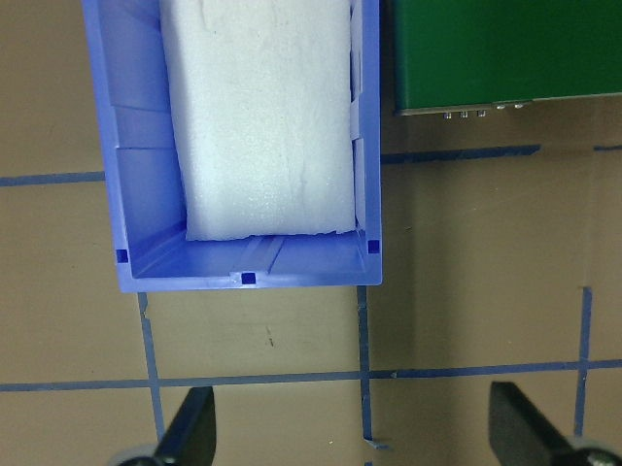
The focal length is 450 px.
The z-distance from the camera to the spot at pixel (231, 159) is 41.9 centimetres.
From the lens, the spot at pixel (389, 188) is about 45.6 centimetres away.
The estimated distance from the spot at pixel (248, 103) to the spot at pixel (305, 290) is 20.0 centimetres.
In camera coordinates, the spot at pixel (309, 158) has a depth of 41.7 centimetres.
Straight-line distance, the spot at pixel (231, 159) to the spot at pixel (50, 80): 20.3 centimetres.
Weighing the spot at pixel (222, 433) against the spot at pixel (50, 80) for camera distance, the nearer is the spot at pixel (50, 80).
